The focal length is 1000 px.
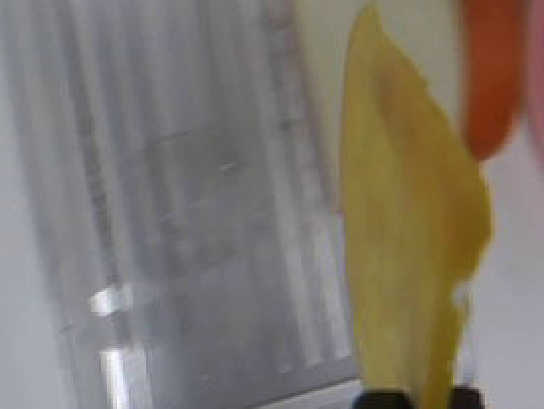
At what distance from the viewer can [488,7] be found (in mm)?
253

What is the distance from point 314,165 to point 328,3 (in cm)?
6.8

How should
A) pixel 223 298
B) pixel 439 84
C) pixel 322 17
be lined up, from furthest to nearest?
pixel 223 298 > pixel 322 17 > pixel 439 84

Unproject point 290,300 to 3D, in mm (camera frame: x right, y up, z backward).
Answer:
(7, -37, -386)

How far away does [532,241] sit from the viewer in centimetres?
39.5

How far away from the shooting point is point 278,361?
15.19 inches

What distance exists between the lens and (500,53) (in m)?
0.256

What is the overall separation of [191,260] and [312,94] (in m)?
0.077

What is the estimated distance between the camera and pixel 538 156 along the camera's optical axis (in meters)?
0.395

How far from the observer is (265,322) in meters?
0.385

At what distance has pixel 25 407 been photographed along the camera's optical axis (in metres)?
0.377

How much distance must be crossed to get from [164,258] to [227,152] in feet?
0.150

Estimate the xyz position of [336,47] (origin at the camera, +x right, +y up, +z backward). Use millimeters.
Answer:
(22, 54, -345)

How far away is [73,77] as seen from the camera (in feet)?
1.247

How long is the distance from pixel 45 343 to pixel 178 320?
0.155 feet

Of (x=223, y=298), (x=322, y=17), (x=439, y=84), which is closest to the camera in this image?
(x=439, y=84)

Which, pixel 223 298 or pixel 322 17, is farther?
pixel 223 298

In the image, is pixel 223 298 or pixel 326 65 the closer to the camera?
pixel 326 65

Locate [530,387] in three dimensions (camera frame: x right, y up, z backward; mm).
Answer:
(104, -74, -394)

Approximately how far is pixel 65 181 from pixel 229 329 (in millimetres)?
81

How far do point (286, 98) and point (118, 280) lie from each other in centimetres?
9.2

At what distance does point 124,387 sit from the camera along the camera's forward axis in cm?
38.1
